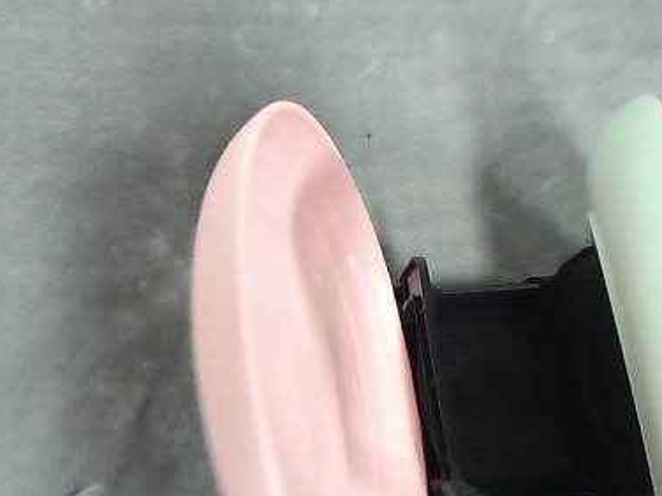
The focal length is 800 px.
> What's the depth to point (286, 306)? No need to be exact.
About 29cm.
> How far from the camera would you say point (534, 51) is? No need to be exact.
The camera is 49cm from point (534, 51).
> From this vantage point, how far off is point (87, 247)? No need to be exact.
39cm from the camera.
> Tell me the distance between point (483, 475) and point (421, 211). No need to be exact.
14cm
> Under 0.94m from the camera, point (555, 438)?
Yep
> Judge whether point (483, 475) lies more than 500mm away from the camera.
Nope
